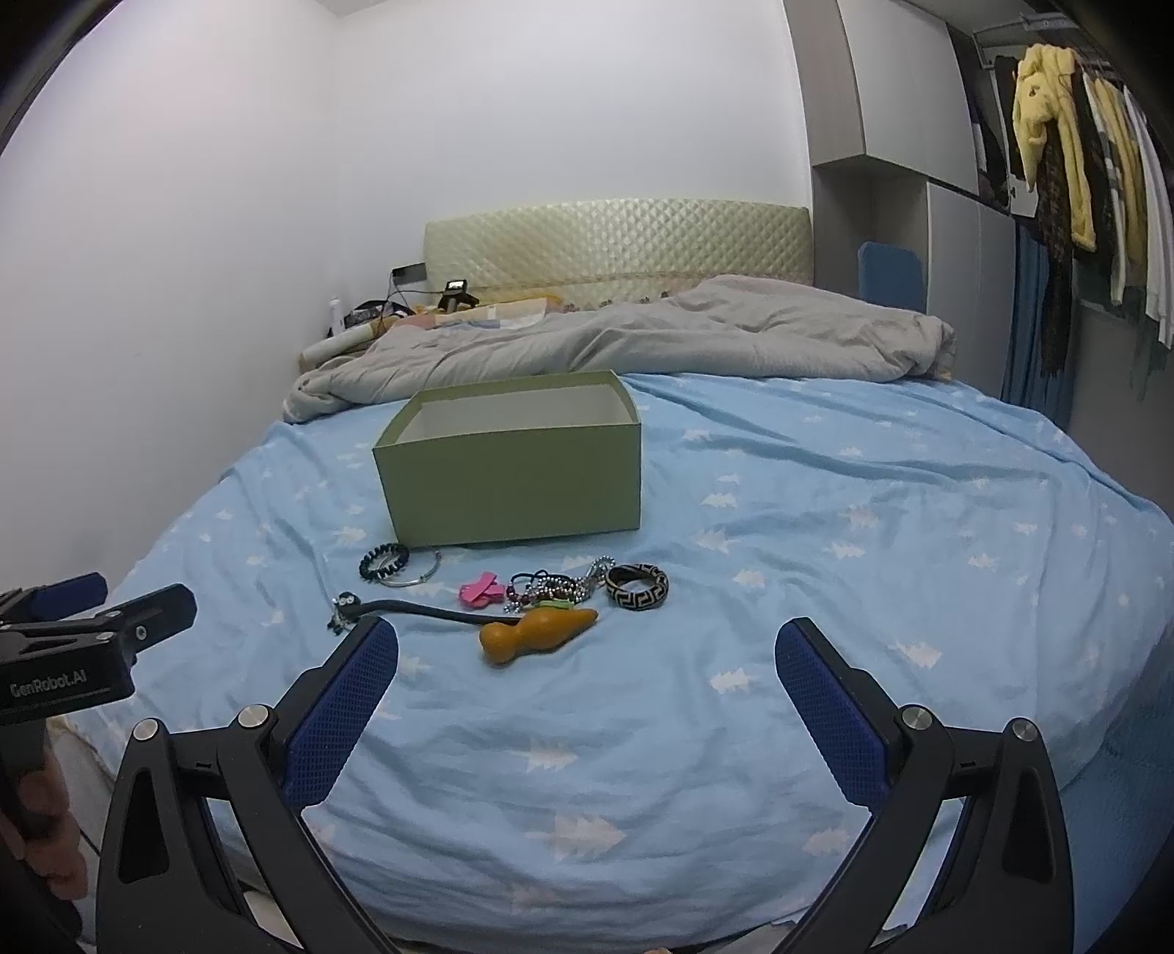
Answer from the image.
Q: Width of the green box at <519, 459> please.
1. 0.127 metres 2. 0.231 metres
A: 2. 0.231 metres
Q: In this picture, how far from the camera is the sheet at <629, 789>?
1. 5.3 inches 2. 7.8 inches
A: 2. 7.8 inches
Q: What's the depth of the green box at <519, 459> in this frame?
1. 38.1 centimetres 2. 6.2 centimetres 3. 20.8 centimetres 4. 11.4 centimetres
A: 1. 38.1 centimetres
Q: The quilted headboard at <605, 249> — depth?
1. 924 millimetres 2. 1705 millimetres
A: 2. 1705 millimetres
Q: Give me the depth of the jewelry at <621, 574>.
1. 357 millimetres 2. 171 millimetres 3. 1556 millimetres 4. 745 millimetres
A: 1. 357 millimetres
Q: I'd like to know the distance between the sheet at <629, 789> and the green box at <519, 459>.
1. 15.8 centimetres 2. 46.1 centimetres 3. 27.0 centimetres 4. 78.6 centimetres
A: 3. 27.0 centimetres
